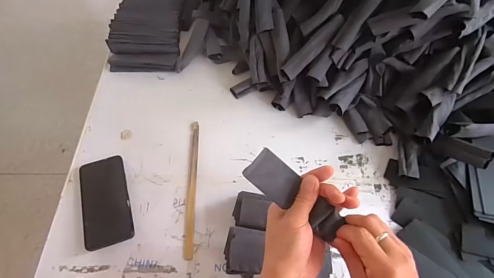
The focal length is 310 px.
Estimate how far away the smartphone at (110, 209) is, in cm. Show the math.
Opposite edges: (98, 160), (111, 245)
Real span across the line of sight: about 15.3 cm
Apparent span = sqrt((111 - 98)^2 + (245 - 160)^2) = 86 px
Depth = focal length * real span / apparent span = 310 * 15.3 / 86 = 55.2 cm
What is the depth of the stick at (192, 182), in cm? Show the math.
Opposite edges: (194, 121), (188, 260)
Real span across the line of sight: about 25.8 cm
Apparent span = sqrt((194 - 188)^2 + (260 - 121)^2) = 139 px
Depth = focal length * real span / apparent span = 310 * 25.8 / 139 = 57.5 cm
